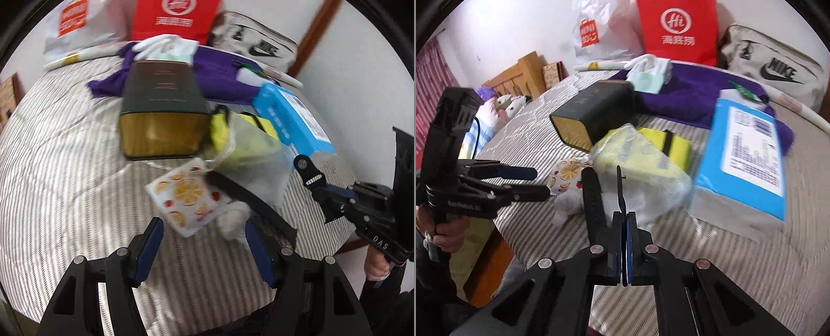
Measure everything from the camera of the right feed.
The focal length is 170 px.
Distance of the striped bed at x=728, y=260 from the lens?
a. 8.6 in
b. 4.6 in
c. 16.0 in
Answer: b. 4.6 in
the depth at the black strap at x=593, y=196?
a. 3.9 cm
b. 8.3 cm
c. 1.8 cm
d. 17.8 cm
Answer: d. 17.8 cm
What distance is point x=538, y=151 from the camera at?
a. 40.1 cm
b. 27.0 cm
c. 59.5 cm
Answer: b. 27.0 cm
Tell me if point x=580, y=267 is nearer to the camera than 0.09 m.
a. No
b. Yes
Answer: b. Yes
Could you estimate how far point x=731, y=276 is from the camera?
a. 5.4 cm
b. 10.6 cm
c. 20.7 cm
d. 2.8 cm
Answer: b. 10.6 cm
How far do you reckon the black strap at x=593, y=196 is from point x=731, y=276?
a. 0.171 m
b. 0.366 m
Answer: a. 0.171 m
